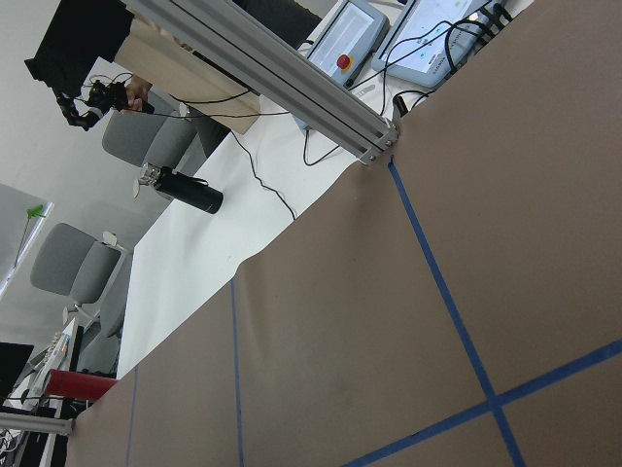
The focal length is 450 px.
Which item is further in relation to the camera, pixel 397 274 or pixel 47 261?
pixel 47 261

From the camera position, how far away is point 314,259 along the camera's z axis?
693 mm

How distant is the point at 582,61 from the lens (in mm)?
468

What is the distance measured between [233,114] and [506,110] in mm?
898

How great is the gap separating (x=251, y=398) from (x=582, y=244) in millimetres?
507

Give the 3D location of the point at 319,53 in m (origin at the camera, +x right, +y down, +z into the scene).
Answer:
(0.017, -0.435, 1.093)

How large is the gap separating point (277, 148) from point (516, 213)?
0.78 m

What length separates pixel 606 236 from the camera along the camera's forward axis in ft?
1.28

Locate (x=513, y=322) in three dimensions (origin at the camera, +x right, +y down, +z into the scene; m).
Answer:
(0.192, 0.086, 0.427)

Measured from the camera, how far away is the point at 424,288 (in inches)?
20.44

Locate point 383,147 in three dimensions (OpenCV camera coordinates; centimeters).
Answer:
(10.2, -12.1, 64.3)

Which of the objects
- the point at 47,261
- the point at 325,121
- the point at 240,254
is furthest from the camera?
the point at 47,261

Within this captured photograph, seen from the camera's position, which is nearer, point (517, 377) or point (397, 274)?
point (517, 377)

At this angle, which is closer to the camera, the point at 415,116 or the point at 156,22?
the point at 156,22

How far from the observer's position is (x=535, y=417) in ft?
1.26

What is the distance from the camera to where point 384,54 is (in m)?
0.88

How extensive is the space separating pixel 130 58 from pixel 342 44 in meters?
0.54

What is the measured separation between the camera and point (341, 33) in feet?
3.42

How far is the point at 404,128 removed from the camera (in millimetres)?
638

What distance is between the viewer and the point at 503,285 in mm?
448

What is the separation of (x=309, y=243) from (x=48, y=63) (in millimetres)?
870

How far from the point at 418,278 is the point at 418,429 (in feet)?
0.54

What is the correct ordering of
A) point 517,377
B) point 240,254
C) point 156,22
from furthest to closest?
point 240,254 > point 156,22 > point 517,377
